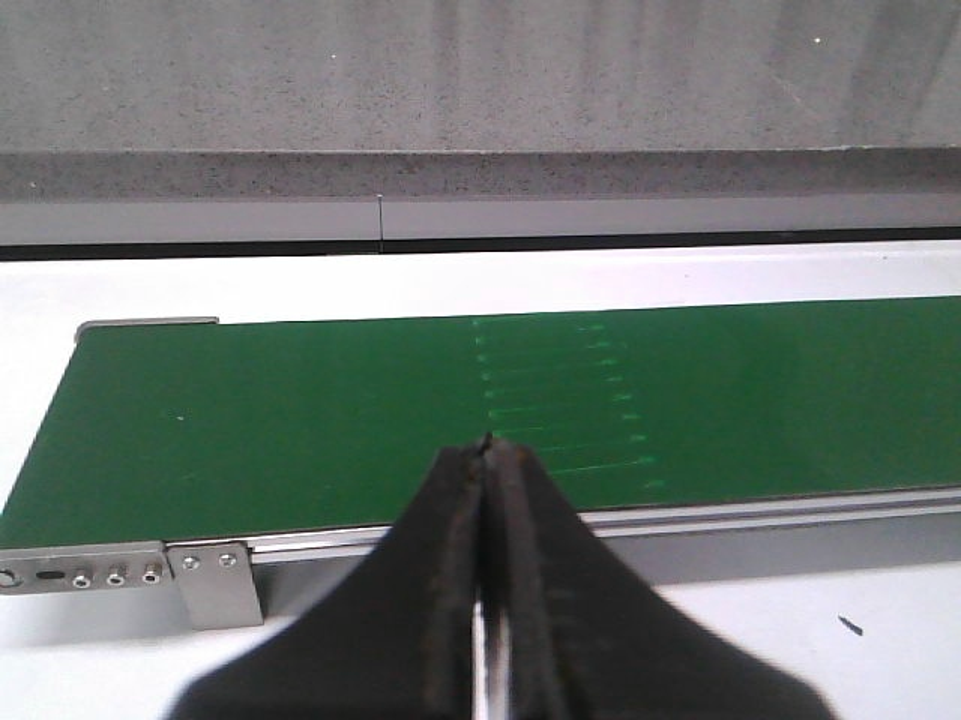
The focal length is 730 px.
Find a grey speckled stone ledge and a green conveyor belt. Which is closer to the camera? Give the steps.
Grey speckled stone ledge: pixel (32, 176), depth ≈ 54.0 cm
Green conveyor belt: pixel (185, 431), depth ≈ 37.5 cm
Depths: 37.5 < 54.0
Closer: green conveyor belt
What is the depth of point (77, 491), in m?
0.344
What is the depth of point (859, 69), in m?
0.731
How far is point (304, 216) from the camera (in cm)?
59.4
